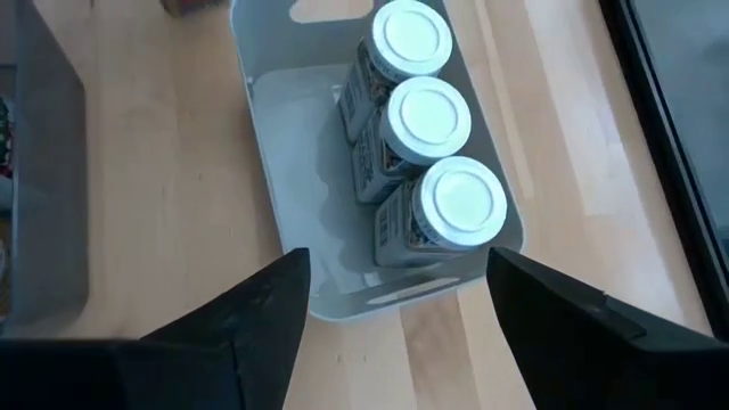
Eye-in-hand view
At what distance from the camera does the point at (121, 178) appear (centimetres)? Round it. about 25 cm
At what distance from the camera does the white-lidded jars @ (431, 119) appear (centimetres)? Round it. about 18 cm
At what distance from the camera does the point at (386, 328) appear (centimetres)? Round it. about 27 cm
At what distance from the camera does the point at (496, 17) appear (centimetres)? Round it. about 36 cm
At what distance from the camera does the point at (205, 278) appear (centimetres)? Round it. about 25 cm
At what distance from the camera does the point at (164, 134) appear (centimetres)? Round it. about 26 cm
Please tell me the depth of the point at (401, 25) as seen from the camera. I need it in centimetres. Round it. about 19 cm
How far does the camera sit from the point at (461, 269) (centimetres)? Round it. about 24 cm
